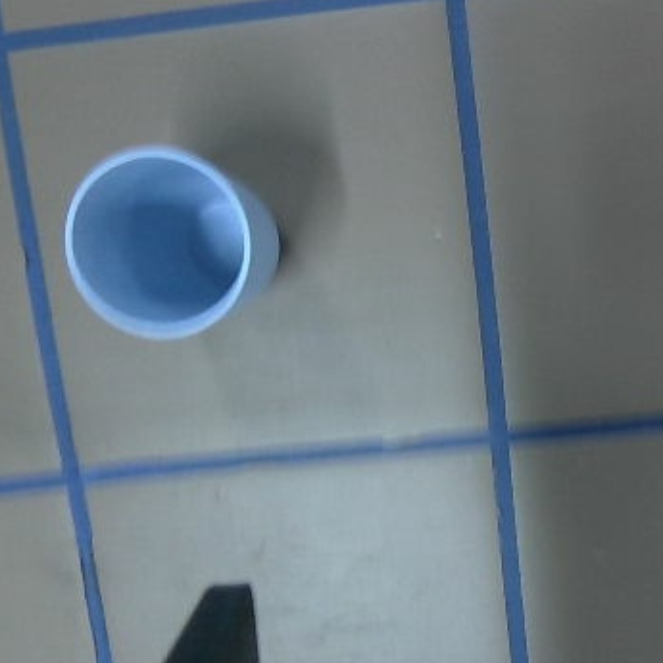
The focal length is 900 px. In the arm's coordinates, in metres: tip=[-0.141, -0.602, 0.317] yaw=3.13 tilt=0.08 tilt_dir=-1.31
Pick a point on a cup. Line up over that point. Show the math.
Cup: at (171, 241)
Going straight down, the gripper lands at: (508, 371)
Offset right in the picture ≈ -0.174 m
Offset up in the picture ≈ 0.073 m
Picture right, in the arm's axes = (cos(yaw), sin(yaw)) = (cos(3.13), sin(3.13)) = (-1.000, 0.012)
Picture up, in the arm's axes = (-sin(yaw), cos(yaw)) = (-0.012, -1.000)
Move = offset right * picture right + offset up * picture up = -0.174 * (-1.000, 0.012) + 0.073 * (-0.012, -1.000) = (0.173, -0.075) m
Target = tip + move = (-0.141, -0.602) + (0.173, -0.075) = (0.032, -0.677) m
Distance to move = sqrt(0.173^2 + (-0.075)^2) = 0.189 m
Lined up before the move (within 0.02 m)? 0.189 >= 0.02, so no
